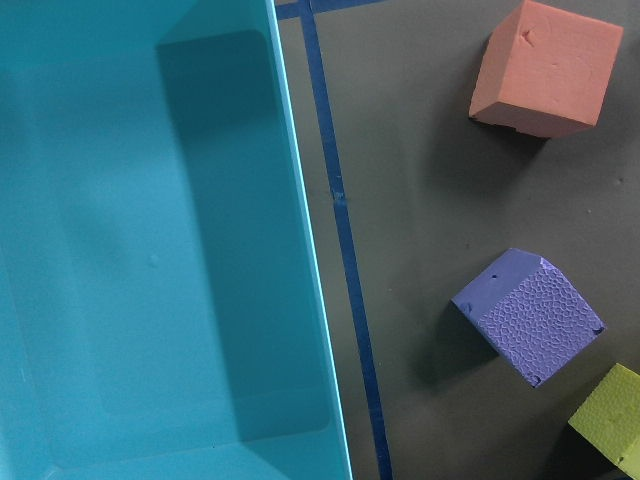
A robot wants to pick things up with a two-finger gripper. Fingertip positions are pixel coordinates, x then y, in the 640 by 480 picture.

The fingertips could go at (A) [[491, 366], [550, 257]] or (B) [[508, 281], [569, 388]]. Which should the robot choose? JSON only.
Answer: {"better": "A", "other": "finger_hits_object"}

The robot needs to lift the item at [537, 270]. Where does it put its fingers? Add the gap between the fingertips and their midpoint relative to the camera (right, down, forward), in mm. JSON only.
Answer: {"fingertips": [[475, 353], [567, 272]], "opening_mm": 83, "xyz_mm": [138, 49, 321]}

